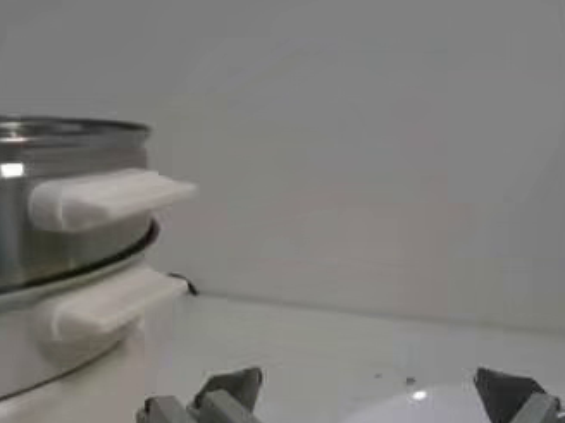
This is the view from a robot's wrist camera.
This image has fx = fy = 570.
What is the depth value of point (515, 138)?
566 millimetres
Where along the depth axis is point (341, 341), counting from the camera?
584 millimetres
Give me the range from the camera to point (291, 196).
657 millimetres
